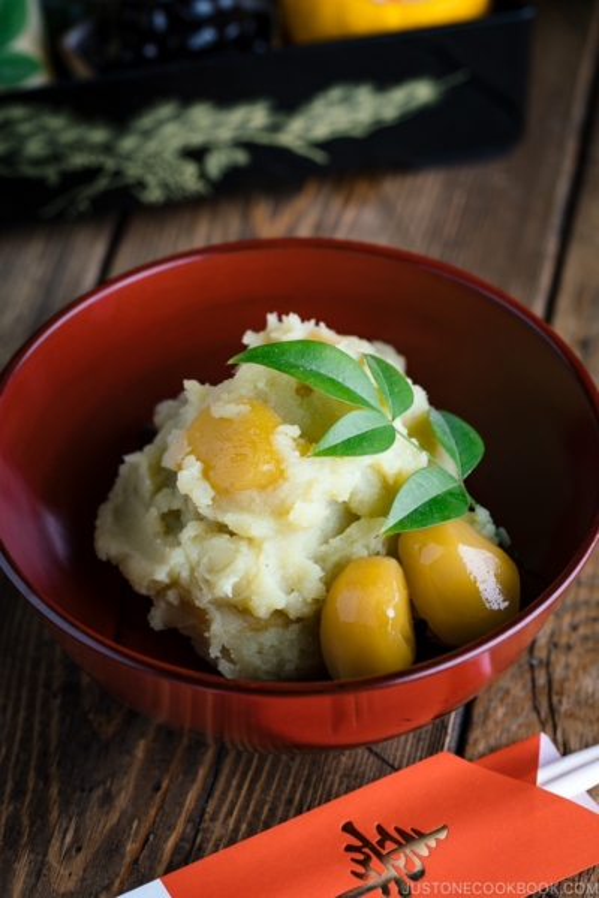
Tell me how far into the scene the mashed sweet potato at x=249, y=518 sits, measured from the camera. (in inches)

about 12.3 inches

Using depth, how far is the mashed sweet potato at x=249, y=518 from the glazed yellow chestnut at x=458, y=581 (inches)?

about 1.7 inches

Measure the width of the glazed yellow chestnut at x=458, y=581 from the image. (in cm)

about 2.6 centimeters

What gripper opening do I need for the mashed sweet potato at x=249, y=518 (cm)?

about 7.5 centimeters

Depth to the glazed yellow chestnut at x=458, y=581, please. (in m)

about 0.309 meters

